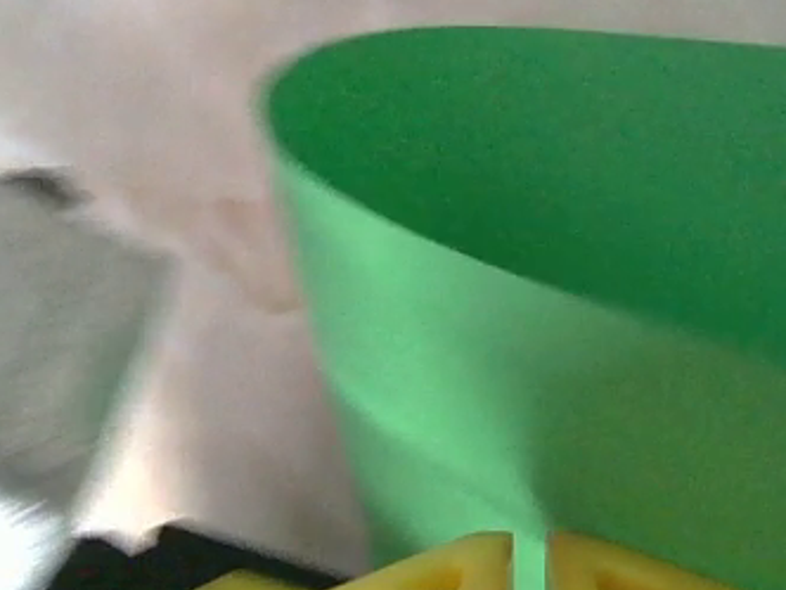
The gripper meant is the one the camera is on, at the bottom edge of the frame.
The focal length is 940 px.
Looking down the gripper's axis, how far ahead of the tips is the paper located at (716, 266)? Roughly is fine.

Around 2 centimeters to go.

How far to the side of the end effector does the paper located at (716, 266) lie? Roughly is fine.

Should be 2 centimeters right.

